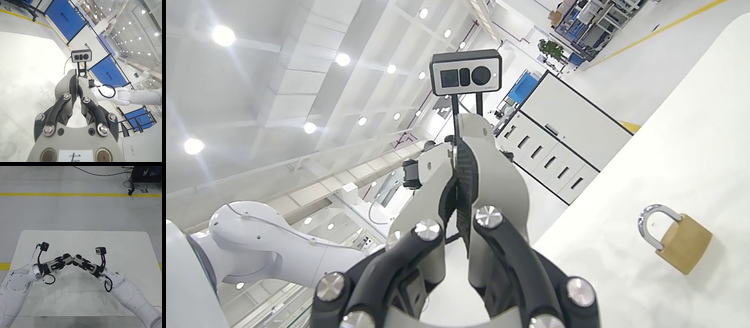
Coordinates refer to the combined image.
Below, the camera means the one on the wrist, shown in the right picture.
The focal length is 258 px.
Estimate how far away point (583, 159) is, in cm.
206.1
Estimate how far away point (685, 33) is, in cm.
241.3
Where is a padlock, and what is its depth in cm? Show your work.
Position in the image: (681, 239)
Opposite edges: (657, 254), (686, 214)
Apparent span = sqrt((686 - 657)**2 + (254 - 214)**2) = 49 px
Physical span ~ 4.4 cm
Distance from the camera = focal length * physical span / apparent span = 258 * 4.4 / 49 = 23.2 cm
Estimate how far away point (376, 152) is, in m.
6.446
